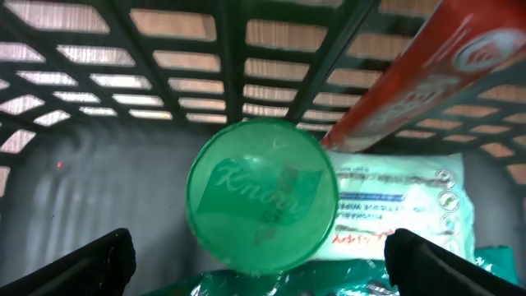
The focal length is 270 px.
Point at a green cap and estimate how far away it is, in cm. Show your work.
Location: (261, 187)
Edge pixels: (262, 119), (262, 273)
Apparent size = 273 - 119 = 154 px
Physical size ≈ 6.4 cm
Distance = focal length × physical size / apparent size = 270 × 6.4 / 154 = 11.2 cm
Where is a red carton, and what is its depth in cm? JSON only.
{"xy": [470, 38], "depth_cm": 6.8}
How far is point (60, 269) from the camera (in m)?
0.07
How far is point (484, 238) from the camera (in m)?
0.20
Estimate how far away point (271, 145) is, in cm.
11.5
